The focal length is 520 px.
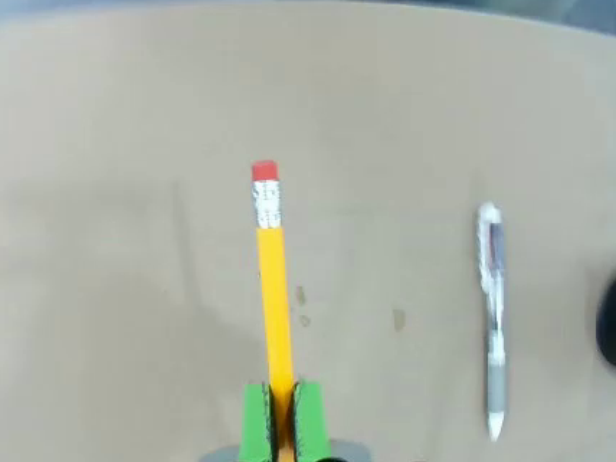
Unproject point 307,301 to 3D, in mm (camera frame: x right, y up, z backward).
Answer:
(0, -38, -280)

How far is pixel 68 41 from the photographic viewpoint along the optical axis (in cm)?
25.9

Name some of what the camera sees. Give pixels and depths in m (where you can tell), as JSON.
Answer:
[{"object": "yellow-orange pencil", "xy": [272, 298]}, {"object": "silver-white pen", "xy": [492, 320], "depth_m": 0.296}]

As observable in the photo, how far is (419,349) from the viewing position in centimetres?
29.2

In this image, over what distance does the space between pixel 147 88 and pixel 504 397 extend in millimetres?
276

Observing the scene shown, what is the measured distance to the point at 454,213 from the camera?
11.79 inches

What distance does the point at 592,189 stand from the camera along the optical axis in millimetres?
323

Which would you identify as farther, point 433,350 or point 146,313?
point 433,350

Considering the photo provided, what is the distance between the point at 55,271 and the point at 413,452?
231 millimetres

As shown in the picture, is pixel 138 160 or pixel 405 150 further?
pixel 405 150

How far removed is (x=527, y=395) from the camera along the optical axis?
30.6cm

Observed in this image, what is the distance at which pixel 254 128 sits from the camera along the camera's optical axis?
0.278 meters

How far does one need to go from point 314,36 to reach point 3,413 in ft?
0.911

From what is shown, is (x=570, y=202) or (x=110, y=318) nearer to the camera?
(x=110, y=318)

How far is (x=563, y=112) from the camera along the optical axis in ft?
1.050

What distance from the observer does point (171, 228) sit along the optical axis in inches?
10.53

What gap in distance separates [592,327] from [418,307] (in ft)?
0.451

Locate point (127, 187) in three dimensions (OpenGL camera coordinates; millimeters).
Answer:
(-95, 24, -263)
